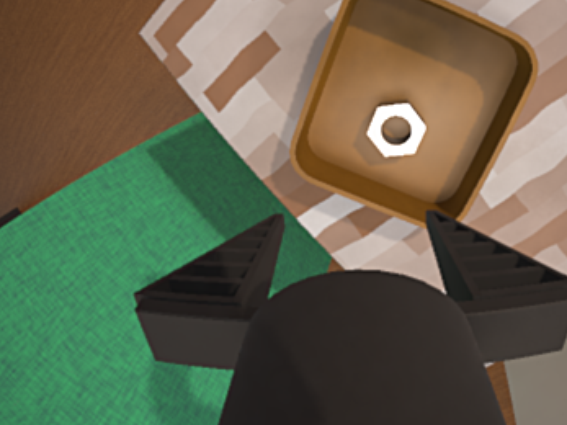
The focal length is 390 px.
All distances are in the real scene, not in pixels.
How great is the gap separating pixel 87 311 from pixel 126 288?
8.5 centimetres

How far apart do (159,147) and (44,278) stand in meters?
0.411

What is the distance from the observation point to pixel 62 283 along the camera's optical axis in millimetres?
516

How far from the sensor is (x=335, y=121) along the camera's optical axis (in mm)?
312

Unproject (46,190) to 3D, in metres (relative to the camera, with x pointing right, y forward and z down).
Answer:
(-1.057, 1.545, -0.059)

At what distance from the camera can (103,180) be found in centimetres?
66.9

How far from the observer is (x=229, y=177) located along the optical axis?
3.162ft

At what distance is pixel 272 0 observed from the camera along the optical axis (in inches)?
11.18

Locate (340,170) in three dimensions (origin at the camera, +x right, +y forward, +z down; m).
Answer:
(0.047, 0.323, -0.035)

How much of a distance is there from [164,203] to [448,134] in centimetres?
59.7

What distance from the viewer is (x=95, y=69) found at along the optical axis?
1.192 meters

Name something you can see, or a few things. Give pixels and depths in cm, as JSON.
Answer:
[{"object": "nut", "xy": [392, 143], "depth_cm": 29.3}, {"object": "tray", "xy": [427, 72], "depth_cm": 27.2}]

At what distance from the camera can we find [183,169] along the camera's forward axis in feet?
2.798

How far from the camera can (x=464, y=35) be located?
0.249 meters
